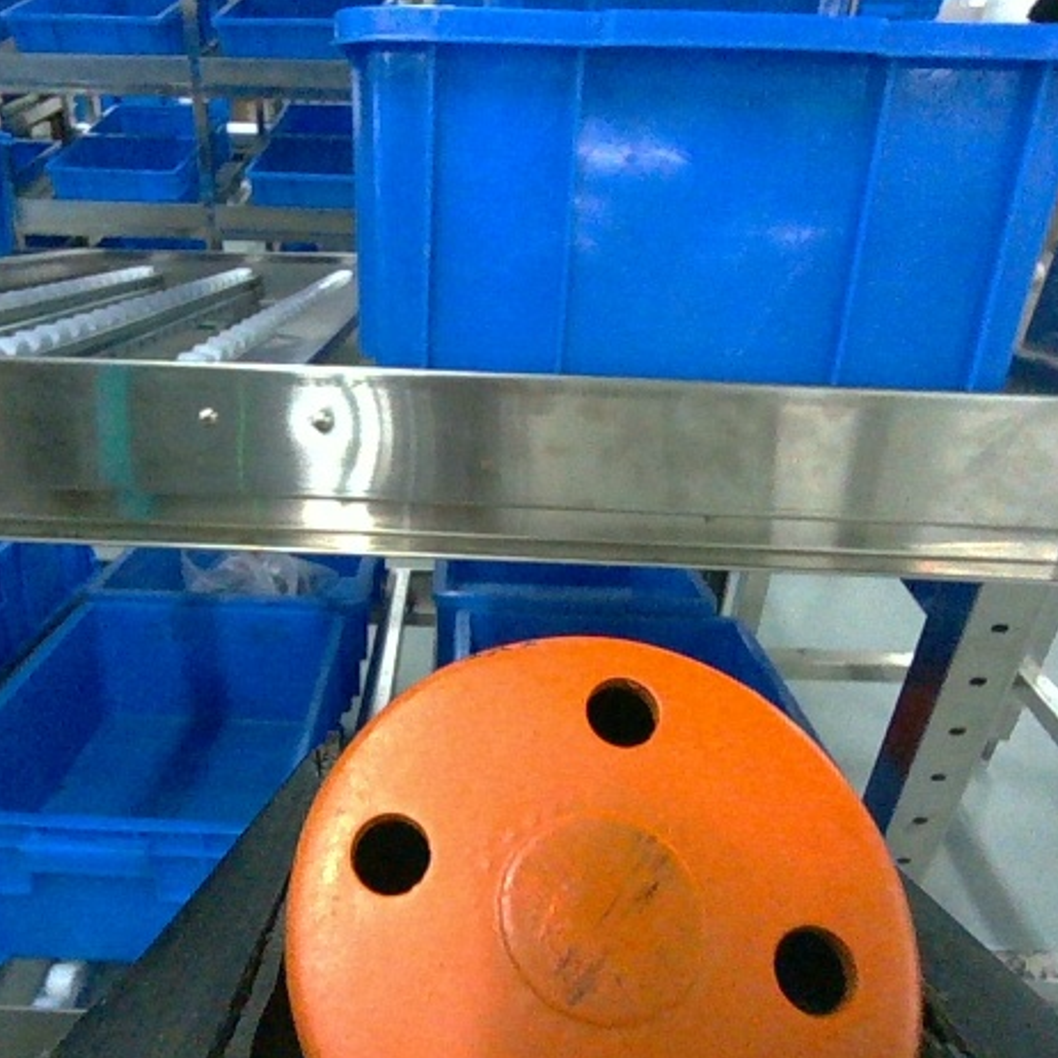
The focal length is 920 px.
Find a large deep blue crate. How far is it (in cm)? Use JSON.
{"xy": [717, 191], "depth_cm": 41.6}
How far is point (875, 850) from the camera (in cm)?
6.8
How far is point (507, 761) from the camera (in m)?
0.068
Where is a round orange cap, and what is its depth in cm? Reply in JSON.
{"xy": [603, 878], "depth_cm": 6.4}
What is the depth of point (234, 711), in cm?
114.0
